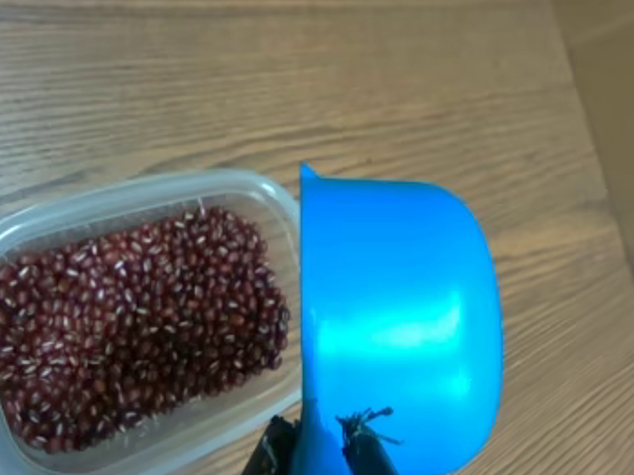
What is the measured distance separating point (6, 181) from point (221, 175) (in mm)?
108

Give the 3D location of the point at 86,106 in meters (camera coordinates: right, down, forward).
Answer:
(-0.122, -0.070, 0.316)

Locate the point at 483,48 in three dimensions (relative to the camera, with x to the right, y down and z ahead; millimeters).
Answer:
(148, -168, 517)

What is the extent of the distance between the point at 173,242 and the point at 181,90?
0.339 feet

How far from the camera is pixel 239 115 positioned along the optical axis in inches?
14.46

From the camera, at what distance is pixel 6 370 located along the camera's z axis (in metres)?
0.25

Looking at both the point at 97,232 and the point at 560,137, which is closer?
the point at 97,232

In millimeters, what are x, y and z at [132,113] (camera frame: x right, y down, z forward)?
(-102, -68, 330)

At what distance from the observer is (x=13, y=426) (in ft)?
0.79

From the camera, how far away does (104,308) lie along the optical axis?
0.933 ft

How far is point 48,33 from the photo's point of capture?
0.31 metres

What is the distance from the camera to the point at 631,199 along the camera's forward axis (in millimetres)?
583

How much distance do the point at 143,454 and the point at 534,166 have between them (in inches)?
16.73

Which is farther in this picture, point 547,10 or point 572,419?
point 547,10

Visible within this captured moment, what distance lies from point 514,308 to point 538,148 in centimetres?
15.8

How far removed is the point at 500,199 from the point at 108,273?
0.34 m

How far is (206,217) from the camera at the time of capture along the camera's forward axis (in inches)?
11.83

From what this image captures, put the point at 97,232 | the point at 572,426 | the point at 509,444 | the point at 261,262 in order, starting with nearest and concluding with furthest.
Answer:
1. the point at 97,232
2. the point at 261,262
3. the point at 509,444
4. the point at 572,426

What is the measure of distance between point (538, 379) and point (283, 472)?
46.7 cm

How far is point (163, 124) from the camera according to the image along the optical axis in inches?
13.35

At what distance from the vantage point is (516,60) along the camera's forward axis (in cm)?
54.4

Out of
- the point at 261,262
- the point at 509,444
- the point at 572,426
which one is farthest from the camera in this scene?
the point at 572,426
